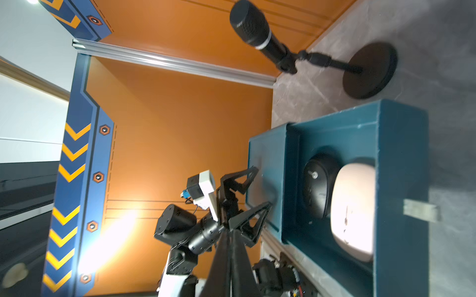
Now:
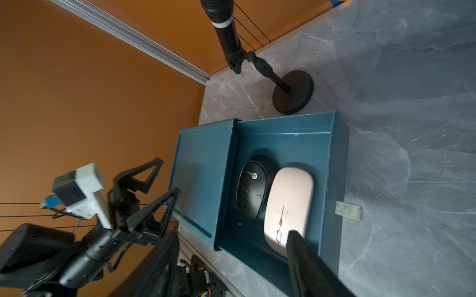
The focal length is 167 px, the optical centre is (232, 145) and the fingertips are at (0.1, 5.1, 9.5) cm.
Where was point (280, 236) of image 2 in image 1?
[347, 236]
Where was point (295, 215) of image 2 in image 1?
[361, 213]
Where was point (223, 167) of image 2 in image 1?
[282, 170]
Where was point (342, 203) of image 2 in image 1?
[411, 201]
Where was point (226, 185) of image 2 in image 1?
[293, 185]
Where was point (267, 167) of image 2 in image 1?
[328, 165]
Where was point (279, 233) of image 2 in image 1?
[345, 233]
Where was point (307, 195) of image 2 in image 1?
[372, 193]
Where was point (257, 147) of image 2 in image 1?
[319, 145]
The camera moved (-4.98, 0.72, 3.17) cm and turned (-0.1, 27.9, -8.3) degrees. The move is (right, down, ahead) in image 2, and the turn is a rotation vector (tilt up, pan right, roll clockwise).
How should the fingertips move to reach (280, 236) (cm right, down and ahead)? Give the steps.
Match in image 1: (347, 236)
Lens distortion: small
Without the rotation = (347, 236) rotated by (0.1, -27.9, 8.3) degrees = (240, 229)
Shift in x = 240 - 280 = -40 px
Pixels from centre = 240 - 232 = 8 px
Depth = (focal length * move right - pixels from centre * move ahead) / shift = (167 * (-4.98) - 8 * 3.17) / (-40) = (-831.66 - 25.36) / (-40) = -857.02 / (-40) = 21.4 cm
Right of the camera ≈ 6.1 cm
Down from the camera ≈ 11.0 cm
From the fingertips = (right, down, depth) - fingertips = (6.1, 11.0, 21.4) - (0.1, 5.1, 9.5) = (6.0, 5.9, 11.9) cm
If I closed now, would that point be between the fingertips? no
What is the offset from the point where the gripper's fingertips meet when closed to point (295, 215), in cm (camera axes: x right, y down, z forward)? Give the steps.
Match in image 1: (361, 213)
Lens distortion: small
Without the rotation = (361, 213) rotated by (0.1, -27.9, 8.3) degrees = (253, 209)
Shift in x = 253 - 295 = -42 px
Pixels from centre = 253 - 232 = 21 px
Depth = (focal length * move right - pixels from centre * move ahead) / shift = (167 * (-4.98) - 21 * 3.17) / (-42) = (-831.66 - 66.57) / (-42) = -898.23 / (-42) = 21.4 cm
Right of the camera ≈ 8.1 cm
Down from the camera ≈ 8.4 cm
From the fingertips = (right, down, depth) - fingertips = (8.1, 8.4, 21.4) - (0.1, 5.1, 9.5) = (8.0, 3.3, 11.9) cm
If I closed now, would that point be between the fingertips? no
